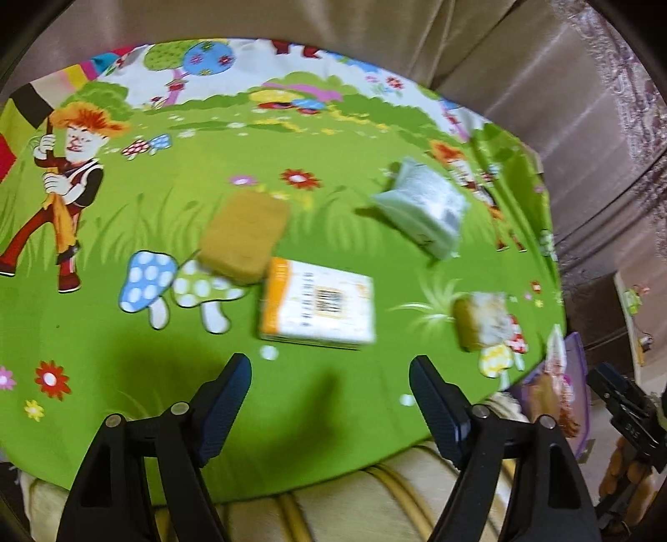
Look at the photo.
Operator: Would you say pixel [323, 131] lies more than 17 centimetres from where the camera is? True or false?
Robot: true
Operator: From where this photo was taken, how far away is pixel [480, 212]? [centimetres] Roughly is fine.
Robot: Estimated at 34 centimetres.
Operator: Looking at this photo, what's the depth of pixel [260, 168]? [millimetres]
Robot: I'd say 233 millimetres.
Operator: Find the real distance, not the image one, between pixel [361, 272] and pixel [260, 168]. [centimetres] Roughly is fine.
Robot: Looks like 14 centimetres.
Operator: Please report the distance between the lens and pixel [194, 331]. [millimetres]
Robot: About 153 millimetres.
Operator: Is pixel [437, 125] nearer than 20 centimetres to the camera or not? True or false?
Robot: false
